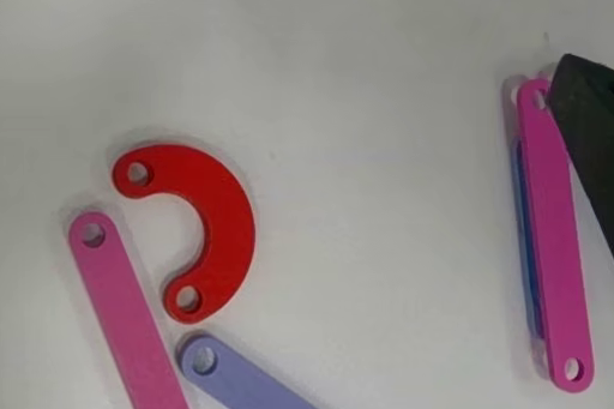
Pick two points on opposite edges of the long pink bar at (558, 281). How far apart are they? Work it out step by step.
True span ≈ 13.0 cm
Opposite edges: (534, 79), (572, 391)
Apparent span = √((572 - 534)² + (391 - 79)²) = 314 px
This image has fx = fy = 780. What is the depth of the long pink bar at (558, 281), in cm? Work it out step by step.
Distance from the camera = focal length × true span / apparent span = 780 × 13.0 / 314 = 32.3 cm
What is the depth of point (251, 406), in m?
0.291
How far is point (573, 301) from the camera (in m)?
0.321
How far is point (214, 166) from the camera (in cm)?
30.1
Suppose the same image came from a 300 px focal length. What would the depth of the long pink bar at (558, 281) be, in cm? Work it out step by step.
Distance from the camera = focal length × true span / apparent span = 300 × 13.0 / 314 = 12.4 cm
